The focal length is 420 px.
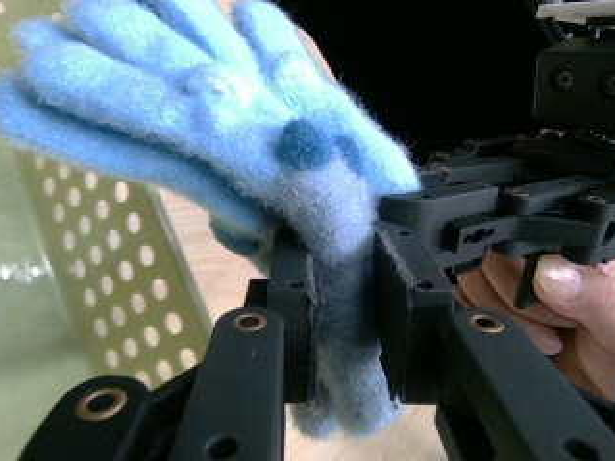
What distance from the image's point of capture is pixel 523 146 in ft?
0.59

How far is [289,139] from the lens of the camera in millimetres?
87

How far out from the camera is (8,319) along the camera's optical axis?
0.605ft

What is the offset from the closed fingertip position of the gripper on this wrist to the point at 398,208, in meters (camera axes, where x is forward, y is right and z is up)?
(0.001, 0.016, 0.014)

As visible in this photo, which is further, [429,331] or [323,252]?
[323,252]

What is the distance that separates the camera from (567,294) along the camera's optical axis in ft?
0.45

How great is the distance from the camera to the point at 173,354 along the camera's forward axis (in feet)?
0.55

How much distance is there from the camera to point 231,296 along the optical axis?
0.959 feet

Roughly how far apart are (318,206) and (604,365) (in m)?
0.15

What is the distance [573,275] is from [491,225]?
0.127 ft

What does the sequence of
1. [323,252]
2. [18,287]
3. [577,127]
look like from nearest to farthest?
[323,252]
[577,127]
[18,287]

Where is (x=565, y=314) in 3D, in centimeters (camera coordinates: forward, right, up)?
(14.5, 9.1, -2.9)

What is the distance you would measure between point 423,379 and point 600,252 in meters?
0.10

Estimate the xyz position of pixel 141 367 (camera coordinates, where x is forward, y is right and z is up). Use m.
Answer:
(0.180, -0.072, -0.060)

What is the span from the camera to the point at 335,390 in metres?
0.09

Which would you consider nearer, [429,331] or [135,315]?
[429,331]

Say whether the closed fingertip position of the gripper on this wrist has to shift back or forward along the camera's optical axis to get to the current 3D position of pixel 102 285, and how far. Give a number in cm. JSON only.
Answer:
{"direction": "forward", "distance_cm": 7.5}

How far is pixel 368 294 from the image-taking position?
89 mm

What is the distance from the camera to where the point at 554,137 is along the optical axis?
17.9 cm

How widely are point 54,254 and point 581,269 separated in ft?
0.74

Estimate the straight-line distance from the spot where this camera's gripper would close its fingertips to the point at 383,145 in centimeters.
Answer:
3.8

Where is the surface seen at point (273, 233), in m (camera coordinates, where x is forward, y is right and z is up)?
(0.092, -0.007, -0.001)

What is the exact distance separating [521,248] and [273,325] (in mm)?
102

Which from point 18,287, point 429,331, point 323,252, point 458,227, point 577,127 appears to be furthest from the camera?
point 18,287

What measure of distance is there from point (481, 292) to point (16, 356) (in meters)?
0.20

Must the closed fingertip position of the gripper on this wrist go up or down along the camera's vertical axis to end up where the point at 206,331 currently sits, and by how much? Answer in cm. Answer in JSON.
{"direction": "down", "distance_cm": 3.1}

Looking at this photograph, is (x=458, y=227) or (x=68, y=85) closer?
(x=68, y=85)
